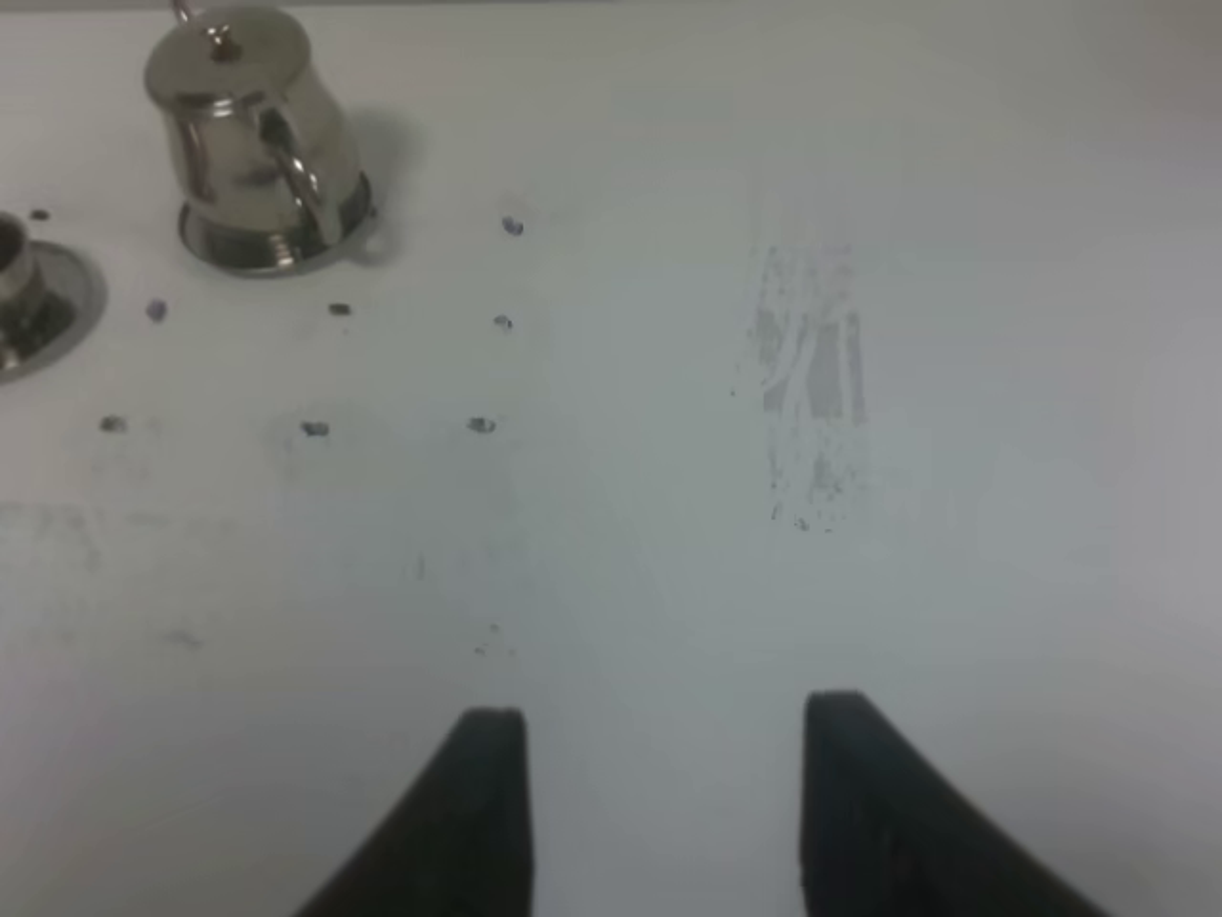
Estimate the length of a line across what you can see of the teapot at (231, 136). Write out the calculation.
Physical size: about 7.7 cm
Opposite edges: (171, 151), (340, 112)
Size in pixels = sqrt((340 - 171)^2 + (151 - 112)^2) = 173 px
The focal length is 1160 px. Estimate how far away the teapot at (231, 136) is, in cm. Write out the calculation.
Distance from the camera = focal length * physical size / size in pixels = 1160 * 7.7 / 173 = 51.6 cm
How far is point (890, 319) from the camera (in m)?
0.513
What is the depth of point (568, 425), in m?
0.483
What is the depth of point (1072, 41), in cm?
63.7
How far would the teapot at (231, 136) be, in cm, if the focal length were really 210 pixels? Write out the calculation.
Distance from the camera = focal length * physical size / size in pixels = 210 * 7.7 / 173 = 9.3 cm
